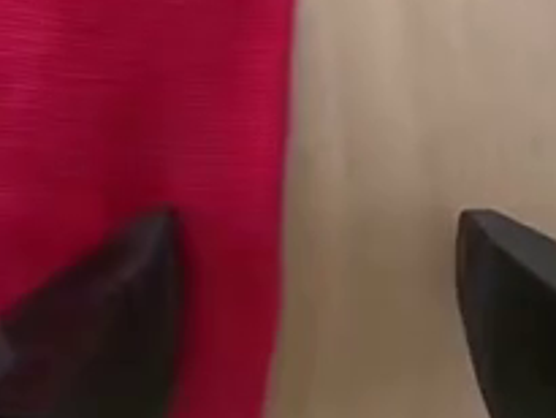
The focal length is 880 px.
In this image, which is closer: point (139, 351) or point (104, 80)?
Point (139, 351).

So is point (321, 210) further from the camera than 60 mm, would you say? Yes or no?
Yes.

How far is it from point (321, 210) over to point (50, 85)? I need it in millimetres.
40 mm.

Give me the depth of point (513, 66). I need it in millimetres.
122 mm.

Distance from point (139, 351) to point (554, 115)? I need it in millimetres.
70 mm.

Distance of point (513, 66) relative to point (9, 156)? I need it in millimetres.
69 mm.

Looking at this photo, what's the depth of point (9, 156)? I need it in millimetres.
112 mm.

